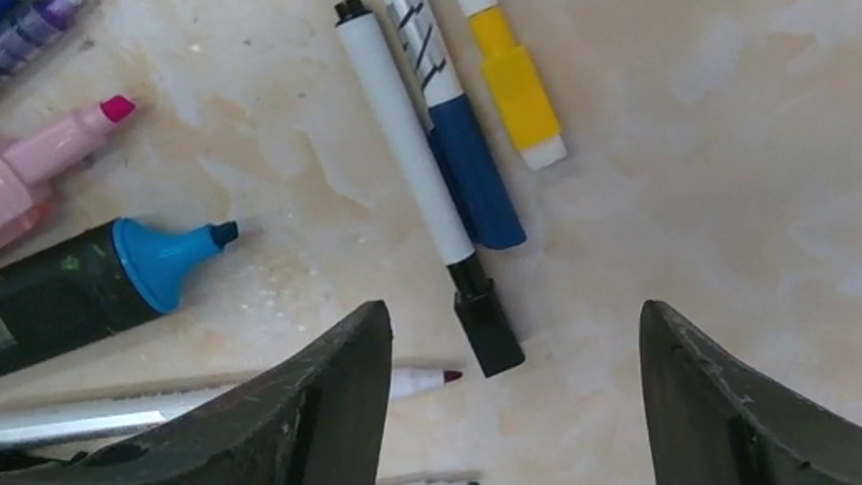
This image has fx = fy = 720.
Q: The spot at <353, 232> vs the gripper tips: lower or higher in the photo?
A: Higher
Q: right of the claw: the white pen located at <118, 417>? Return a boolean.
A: False
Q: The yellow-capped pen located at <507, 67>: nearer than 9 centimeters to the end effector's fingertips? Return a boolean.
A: True
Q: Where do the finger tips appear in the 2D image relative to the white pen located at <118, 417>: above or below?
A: Above
